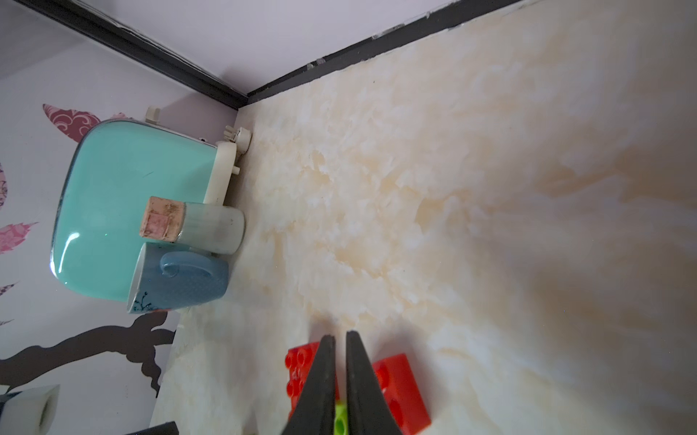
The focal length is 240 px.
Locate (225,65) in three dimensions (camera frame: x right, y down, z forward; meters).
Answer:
(-0.200, -0.236, 0.429)

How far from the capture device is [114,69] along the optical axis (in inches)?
16.67

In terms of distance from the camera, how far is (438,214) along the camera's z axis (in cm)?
14.4

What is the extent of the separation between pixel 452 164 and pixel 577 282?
76 mm

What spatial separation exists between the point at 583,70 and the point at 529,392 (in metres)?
0.13

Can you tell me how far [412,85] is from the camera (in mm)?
180

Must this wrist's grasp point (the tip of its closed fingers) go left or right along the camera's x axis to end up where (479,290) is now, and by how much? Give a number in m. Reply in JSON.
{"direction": "right", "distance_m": 0.069}

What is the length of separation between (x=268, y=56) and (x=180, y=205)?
0.23 meters

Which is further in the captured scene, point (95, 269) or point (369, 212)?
point (95, 269)

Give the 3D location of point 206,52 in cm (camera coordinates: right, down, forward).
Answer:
(-22.4, -24.6, 41.1)

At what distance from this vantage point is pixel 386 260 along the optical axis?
0.16m

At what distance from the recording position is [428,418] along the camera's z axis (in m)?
0.12

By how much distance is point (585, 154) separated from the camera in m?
0.10

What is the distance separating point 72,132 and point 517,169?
612 mm

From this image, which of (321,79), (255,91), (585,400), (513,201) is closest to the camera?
(585,400)

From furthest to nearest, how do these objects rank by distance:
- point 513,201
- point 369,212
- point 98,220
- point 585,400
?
1. point 98,220
2. point 369,212
3. point 513,201
4. point 585,400

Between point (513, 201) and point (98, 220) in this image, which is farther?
point (98, 220)

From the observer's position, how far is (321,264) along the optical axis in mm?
212

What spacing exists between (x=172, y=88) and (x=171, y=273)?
0.36 metres

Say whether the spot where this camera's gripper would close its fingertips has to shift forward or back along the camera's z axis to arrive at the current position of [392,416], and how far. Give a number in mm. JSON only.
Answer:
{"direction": "back", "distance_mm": 37}

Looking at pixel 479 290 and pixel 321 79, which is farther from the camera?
pixel 321 79

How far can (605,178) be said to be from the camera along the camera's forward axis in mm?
97

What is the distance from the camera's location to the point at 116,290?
34.9cm

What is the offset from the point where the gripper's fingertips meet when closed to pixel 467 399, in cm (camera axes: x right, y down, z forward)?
(6.0, 3.3, 2.0)

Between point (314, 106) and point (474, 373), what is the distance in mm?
263

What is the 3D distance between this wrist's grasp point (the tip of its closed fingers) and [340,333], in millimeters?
92

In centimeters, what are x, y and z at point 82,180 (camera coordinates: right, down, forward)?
(-32.4, -3.3, 30.8)
